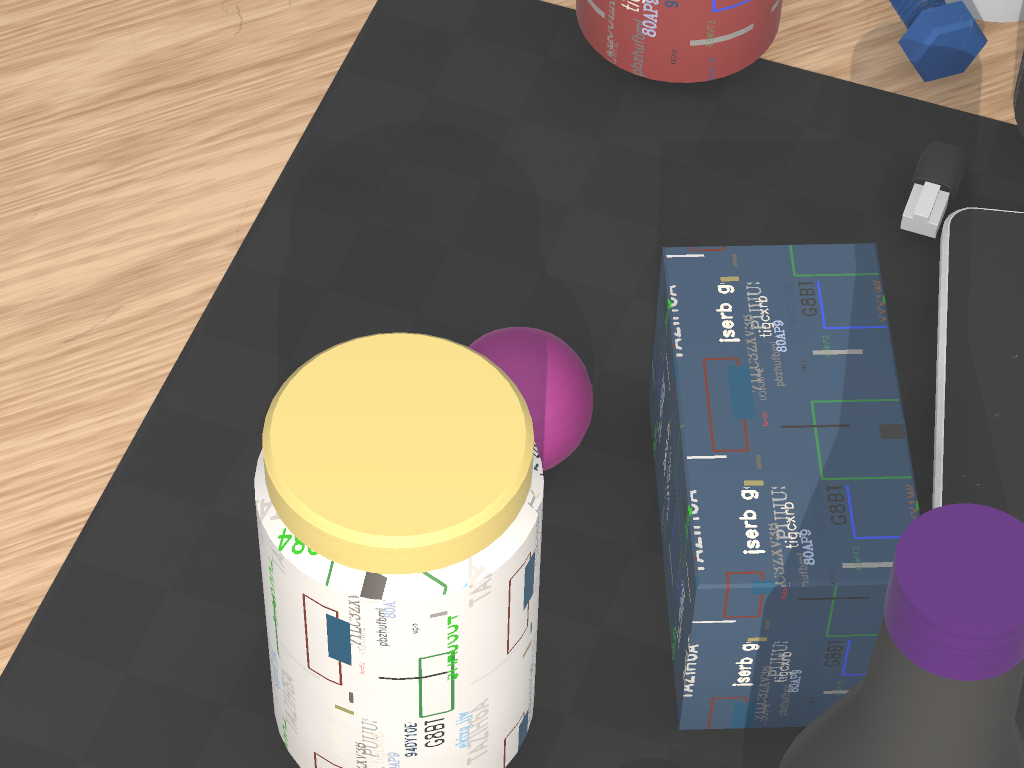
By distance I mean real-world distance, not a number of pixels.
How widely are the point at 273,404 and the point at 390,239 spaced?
209 millimetres

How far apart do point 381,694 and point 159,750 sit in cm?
9.2

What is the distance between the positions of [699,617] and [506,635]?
0.184 feet

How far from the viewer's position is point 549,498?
0.831 m

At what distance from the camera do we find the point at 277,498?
68.0cm

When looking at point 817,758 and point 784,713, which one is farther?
point 784,713

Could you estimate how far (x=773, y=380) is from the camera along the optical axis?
2.525 ft

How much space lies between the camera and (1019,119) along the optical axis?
91.9 cm

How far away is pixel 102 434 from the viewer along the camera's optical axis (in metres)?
0.844

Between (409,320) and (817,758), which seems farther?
(409,320)

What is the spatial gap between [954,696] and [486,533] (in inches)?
6.35

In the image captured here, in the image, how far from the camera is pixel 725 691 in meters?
0.767

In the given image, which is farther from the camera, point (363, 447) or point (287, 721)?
point (287, 721)

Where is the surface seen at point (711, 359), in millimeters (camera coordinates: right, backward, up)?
(55, -774, 7)

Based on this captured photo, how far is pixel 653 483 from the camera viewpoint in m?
0.835

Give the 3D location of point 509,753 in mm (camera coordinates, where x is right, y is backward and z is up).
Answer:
(-1, -764, -101)

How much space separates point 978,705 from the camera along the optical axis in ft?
1.802

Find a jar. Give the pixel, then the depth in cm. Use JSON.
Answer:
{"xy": [400, 556], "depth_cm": 67.0}
